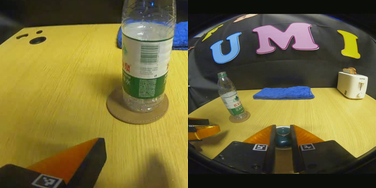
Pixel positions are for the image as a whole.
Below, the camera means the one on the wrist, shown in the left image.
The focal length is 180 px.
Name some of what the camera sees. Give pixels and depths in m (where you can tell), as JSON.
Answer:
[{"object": "coaster", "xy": [138, 117], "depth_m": 0.247}, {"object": "water bottle", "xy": [148, 36]}]

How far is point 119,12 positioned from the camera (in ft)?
1.557

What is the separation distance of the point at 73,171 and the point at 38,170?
0.026 metres

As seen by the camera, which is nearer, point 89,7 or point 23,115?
point 23,115

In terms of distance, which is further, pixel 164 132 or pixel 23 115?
pixel 23 115

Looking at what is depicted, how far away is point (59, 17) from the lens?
523 millimetres

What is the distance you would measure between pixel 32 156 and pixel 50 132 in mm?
53

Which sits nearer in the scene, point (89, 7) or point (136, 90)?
point (136, 90)

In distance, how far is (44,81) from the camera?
345mm

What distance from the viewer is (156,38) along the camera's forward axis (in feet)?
0.531

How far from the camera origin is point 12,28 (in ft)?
1.865

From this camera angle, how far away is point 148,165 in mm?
193

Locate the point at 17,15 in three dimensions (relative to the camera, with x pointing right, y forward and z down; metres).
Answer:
(-0.297, 0.535, -0.282)

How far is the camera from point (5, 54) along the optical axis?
45.8cm

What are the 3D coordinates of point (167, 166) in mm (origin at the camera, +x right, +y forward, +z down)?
(78, 186, 103)

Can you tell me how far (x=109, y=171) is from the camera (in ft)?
0.649

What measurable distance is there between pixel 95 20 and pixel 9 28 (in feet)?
1.079

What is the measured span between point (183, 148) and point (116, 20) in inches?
17.92
